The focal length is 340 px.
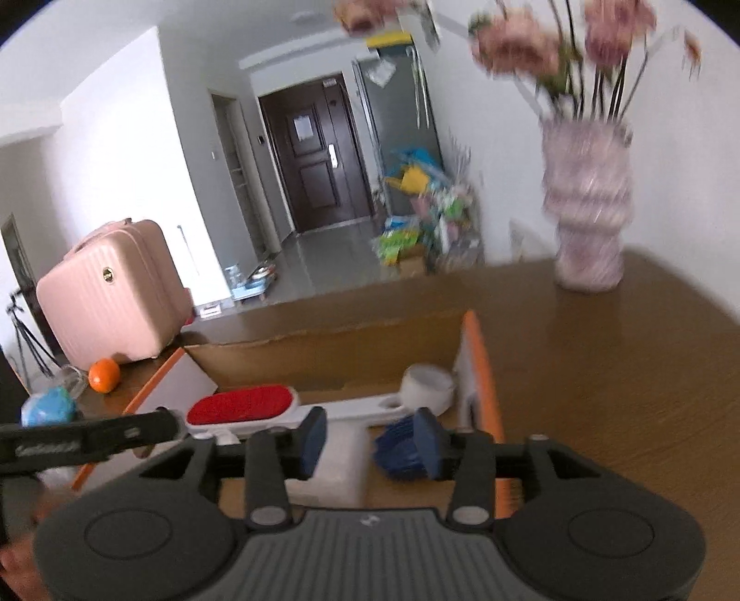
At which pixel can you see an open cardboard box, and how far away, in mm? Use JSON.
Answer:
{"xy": [477, 352], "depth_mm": 246}

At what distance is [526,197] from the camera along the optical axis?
1.114 metres

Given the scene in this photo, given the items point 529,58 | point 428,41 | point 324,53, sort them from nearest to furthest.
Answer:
point 529,58
point 428,41
point 324,53

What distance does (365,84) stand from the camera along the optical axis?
2284mm

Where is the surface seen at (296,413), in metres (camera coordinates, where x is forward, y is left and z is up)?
(0.303, 0.069, -0.072)

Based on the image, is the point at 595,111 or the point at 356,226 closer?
the point at 595,111

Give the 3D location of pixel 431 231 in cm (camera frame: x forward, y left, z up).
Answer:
(224.5, -40.1, 69.3)

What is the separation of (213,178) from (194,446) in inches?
127.40

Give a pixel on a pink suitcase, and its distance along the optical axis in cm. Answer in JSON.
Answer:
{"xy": [111, 296], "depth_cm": 44.6}

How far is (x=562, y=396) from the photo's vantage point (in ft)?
0.900

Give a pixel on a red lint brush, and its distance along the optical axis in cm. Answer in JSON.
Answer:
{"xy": [241, 407], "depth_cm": 31.5}

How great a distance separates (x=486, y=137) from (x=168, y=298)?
149.0 cm

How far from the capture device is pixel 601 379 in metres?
0.275

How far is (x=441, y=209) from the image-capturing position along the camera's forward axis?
1.813 meters

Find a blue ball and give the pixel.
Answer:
(49, 409)

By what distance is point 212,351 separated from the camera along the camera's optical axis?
1.191 feet

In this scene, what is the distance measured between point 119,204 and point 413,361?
126.41 inches

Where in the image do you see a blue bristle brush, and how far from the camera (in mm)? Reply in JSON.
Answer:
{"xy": [396, 451], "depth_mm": 244}

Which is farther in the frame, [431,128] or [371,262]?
[371,262]

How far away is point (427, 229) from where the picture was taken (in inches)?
93.18

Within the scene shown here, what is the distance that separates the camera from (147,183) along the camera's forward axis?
7.251ft

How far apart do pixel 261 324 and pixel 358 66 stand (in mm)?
2733

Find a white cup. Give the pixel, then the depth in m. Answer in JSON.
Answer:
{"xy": [428, 386], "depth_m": 0.275}
